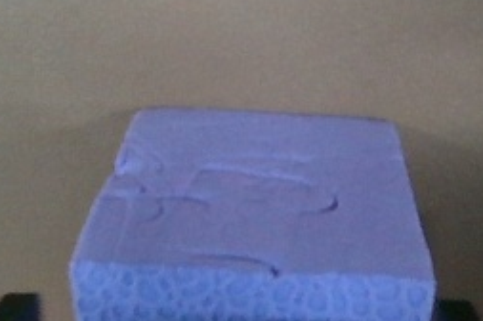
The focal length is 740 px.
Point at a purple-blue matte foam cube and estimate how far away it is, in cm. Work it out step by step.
Position in the image: (254, 285)
Endpoints: (77, 311), (430, 311)
Apparent size = 430 - 77 = 353 px
Real size: about 5.6 cm
Depth = focal length * real size / apparent size = 740 * 5.6 / 353 = 11.7 cm
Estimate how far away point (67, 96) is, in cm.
16.8
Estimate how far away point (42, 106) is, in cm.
16.9
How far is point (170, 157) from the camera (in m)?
0.147
